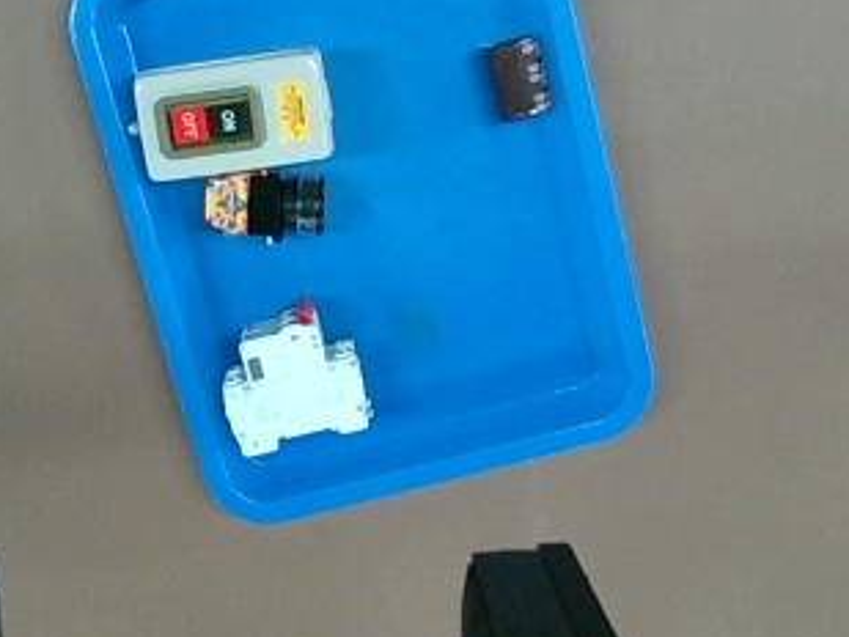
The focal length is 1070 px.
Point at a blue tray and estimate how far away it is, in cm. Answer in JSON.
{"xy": [471, 262], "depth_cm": 62.2}
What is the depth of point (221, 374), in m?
0.621
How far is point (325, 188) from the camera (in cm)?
59.0
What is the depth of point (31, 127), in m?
0.612
